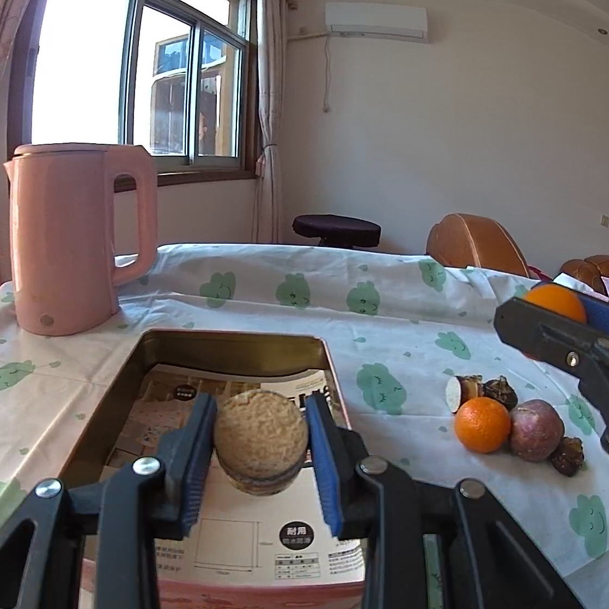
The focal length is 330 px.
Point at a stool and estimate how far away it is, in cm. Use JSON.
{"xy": [336, 231], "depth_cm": 197.4}
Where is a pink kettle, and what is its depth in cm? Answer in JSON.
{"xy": [79, 241], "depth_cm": 31.8}
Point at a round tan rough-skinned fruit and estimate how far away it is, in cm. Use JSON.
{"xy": [260, 439], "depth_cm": 10.3}
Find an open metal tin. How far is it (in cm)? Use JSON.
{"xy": [327, 366], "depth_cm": 24.4}
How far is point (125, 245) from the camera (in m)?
1.324
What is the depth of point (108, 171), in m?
0.313
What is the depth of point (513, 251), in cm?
111.0
